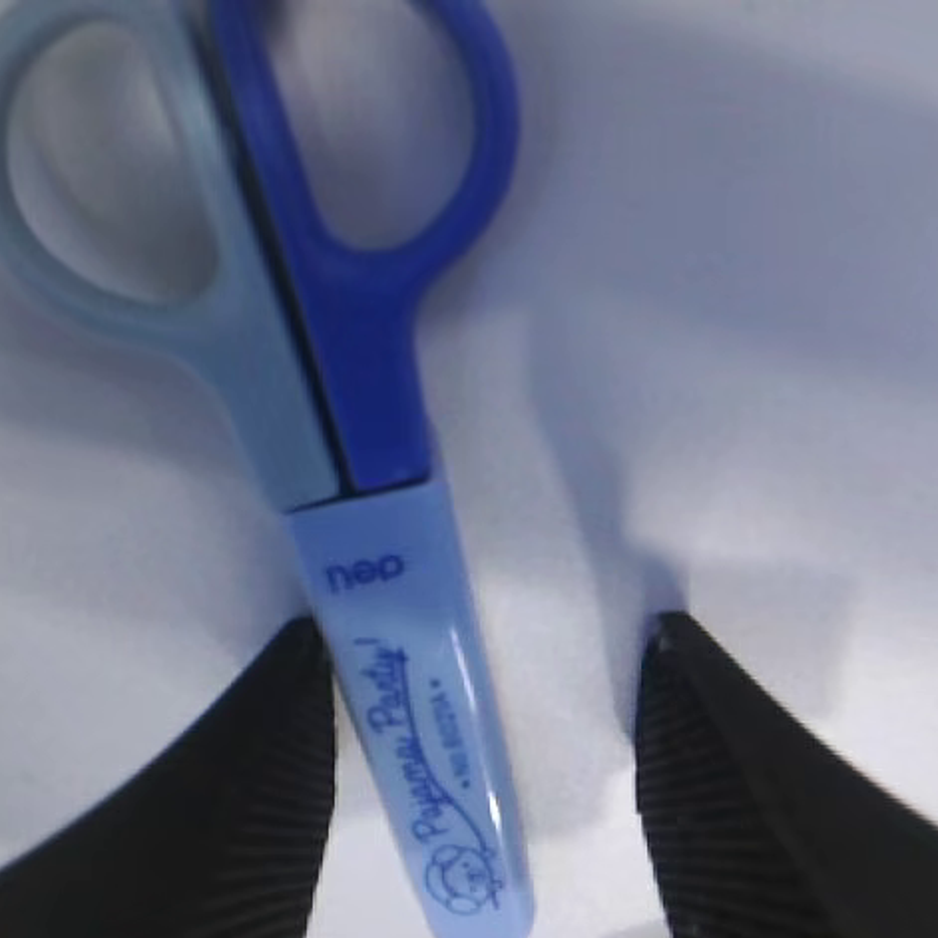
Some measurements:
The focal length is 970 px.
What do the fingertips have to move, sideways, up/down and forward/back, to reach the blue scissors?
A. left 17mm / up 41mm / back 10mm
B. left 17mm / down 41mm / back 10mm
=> A
